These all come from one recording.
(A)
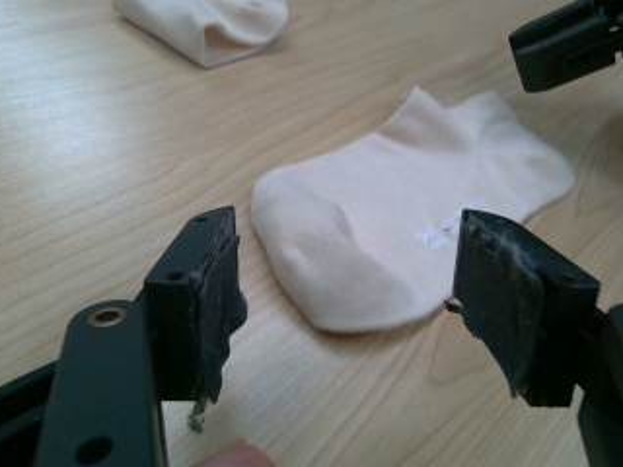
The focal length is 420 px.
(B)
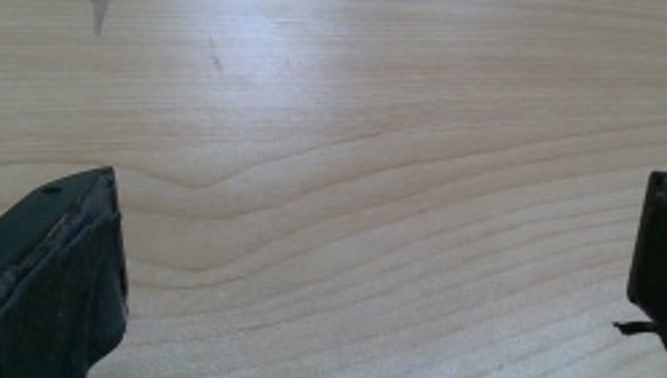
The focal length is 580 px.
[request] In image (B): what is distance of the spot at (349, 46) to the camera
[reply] Somewhere near 20.4 cm.
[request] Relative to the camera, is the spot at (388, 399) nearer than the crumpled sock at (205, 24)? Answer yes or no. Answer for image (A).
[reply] yes
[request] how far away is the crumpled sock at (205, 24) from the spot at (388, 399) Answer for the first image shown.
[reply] Around 20.4 cm, point to point.
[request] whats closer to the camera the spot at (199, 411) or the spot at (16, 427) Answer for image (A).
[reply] That would be the spot at (16, 427).
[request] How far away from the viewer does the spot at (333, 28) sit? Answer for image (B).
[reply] Approximately 20.9 cm.
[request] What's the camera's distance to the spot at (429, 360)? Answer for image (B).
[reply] It's roughly 13.0 cm from the lens.
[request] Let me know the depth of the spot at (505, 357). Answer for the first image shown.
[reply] About 8.4 cm.
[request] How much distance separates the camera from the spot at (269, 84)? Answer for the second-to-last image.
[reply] Roughly 23.4 cm from the viewpoint.
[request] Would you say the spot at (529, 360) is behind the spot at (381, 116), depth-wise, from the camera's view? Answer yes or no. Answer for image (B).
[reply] no
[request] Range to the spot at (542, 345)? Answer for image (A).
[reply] Depth: 7.4 cm.
